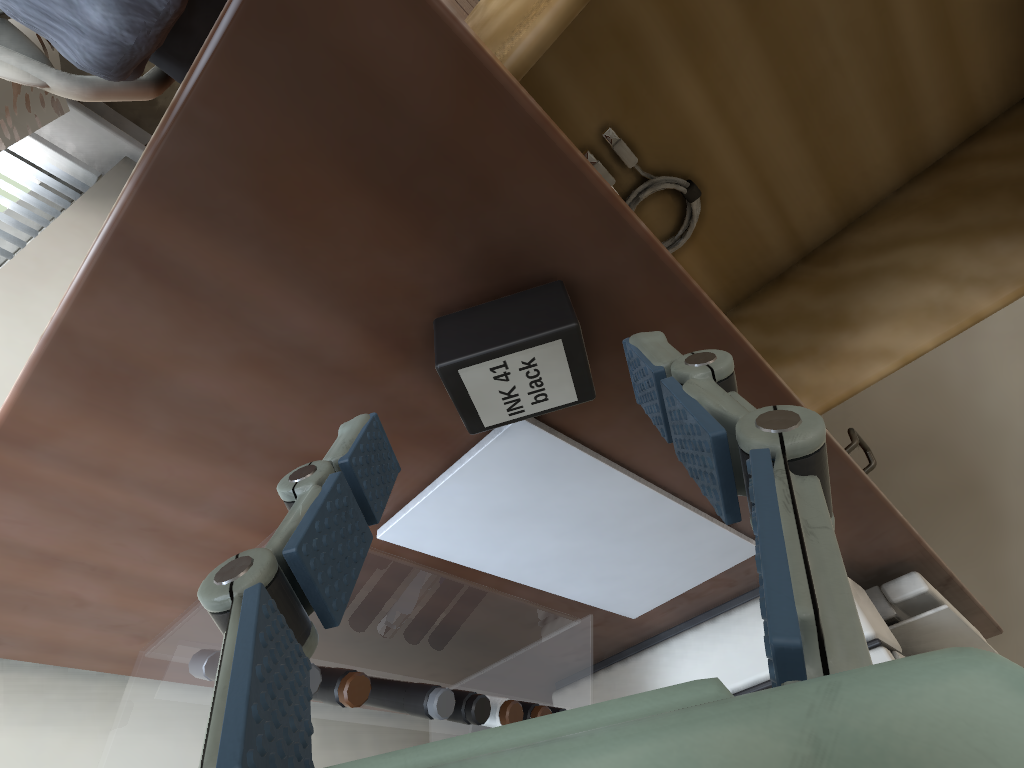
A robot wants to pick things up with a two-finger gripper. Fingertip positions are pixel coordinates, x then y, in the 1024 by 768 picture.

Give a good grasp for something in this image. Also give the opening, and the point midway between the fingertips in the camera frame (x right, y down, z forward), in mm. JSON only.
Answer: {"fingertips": [[412, 363], [610, 343]], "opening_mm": 86, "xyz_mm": [0, -13, 226]}

